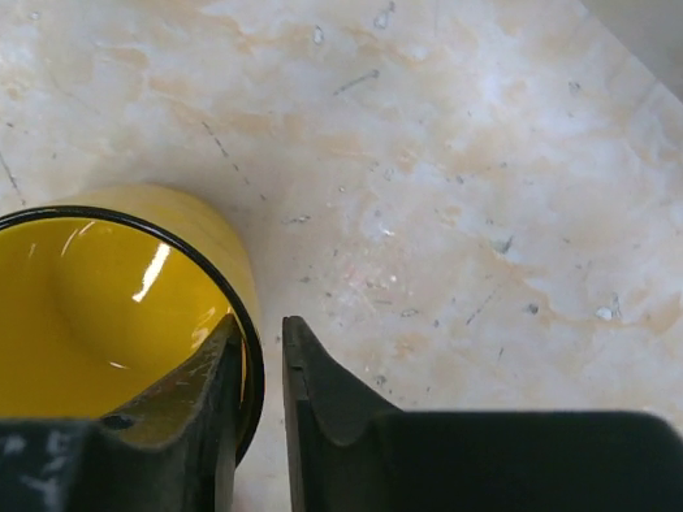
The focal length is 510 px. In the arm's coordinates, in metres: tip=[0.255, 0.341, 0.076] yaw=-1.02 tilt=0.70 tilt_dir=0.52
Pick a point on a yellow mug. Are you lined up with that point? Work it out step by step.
Yellow mug: pixel (64, 306)
Going straight down, the gripper lands at: (261, 283)
Error right in the image ≈ -0.075 m
Error up in the image ≈ -0.007 m
Image right, in the arm's axes = (cos(yaw), sin(yaw)) = (cos(-1.02), sin(-1.02)) = (0.523, -0.852)
Image up, in the arm's axes = (-sin(yaw), cos(yaw)) = (0.852, 0.523)
Move = error right * image right + error up * image up = -0.075 * (0.523, -0.852) + (-0.007) * (0.852, 0.523) = (-0.045, 0.060) m
Target = tip + move = (0.255, 0.341) + (-0.045, 0.060) = (0.210, 0.401) m
Distance to move = sqrt((-0.045)^2 + 0.060^2) = 0.075 m
Lined up (within 0.02 m)? 0.075 >= 0.02, so no
